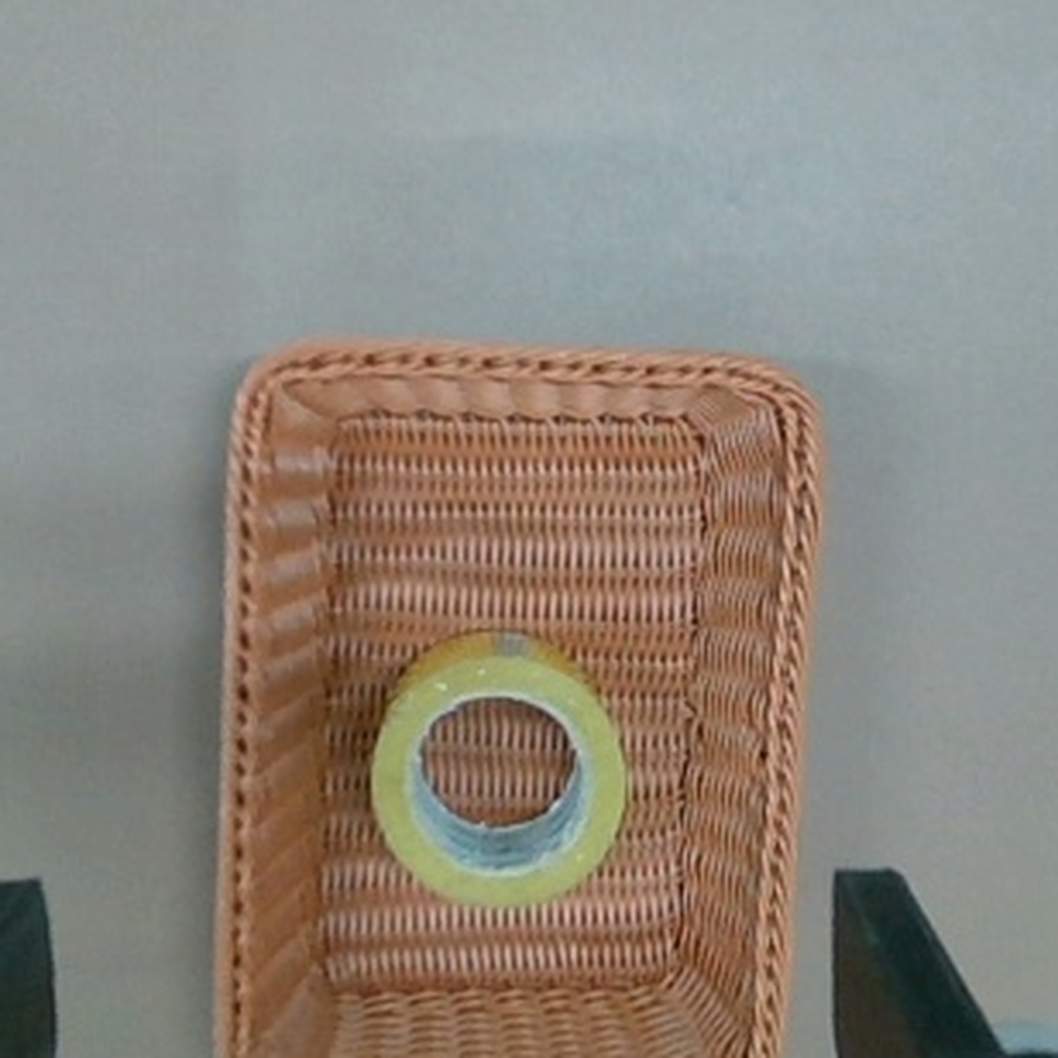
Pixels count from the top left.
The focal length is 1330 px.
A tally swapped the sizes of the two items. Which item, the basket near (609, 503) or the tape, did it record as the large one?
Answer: the tape
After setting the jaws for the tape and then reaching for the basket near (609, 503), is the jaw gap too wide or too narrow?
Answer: too narrow
